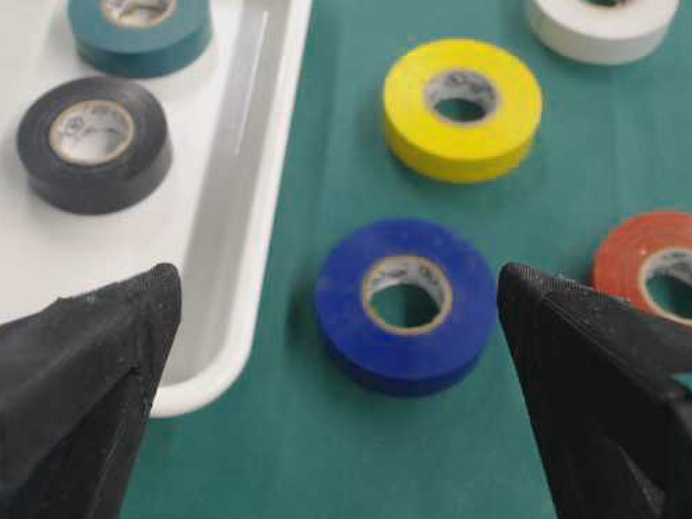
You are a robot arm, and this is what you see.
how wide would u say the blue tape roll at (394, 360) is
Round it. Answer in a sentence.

It measures about 3 inches.

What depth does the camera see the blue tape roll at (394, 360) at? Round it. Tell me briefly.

Somewhere near 14 inches.

